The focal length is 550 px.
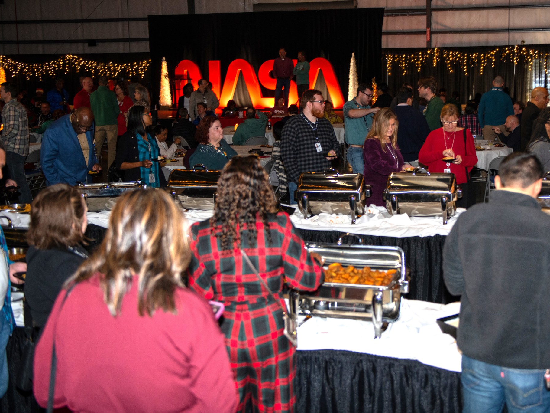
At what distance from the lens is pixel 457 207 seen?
12.3ft

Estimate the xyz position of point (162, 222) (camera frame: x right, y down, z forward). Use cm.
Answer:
(-23, 3, 112)

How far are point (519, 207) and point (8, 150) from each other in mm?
4807

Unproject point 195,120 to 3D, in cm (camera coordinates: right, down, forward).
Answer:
(-119, -127, 821)

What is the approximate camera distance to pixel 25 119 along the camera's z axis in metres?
5.22

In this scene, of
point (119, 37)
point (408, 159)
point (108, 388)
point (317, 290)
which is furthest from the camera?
point (119, 37)

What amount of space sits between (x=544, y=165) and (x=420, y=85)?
2.57m

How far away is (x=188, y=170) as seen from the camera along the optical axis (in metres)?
3.53

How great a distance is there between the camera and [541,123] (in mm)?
3273

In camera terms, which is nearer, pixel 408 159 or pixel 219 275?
pixel 219 275

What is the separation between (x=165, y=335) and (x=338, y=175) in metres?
2.34

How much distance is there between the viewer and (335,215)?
3342mm

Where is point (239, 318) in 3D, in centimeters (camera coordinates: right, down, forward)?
(-11, 33, 165)

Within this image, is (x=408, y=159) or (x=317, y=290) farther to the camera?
(x=408, y=159)

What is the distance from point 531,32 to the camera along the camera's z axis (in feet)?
40.7

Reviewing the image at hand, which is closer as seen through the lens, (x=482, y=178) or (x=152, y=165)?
(x=152, y=165)

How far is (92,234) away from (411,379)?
2.46m

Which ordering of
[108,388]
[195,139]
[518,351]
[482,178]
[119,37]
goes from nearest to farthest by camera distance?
[108,388] < [518,351] < [195,139] < [482,178] < [119,37]

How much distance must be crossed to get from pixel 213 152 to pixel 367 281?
1875 millimetres

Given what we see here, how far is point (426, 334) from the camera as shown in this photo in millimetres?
2042

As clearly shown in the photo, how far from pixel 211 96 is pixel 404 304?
283 inches

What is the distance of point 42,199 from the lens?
1590mm

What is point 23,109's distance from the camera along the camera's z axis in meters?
5.21
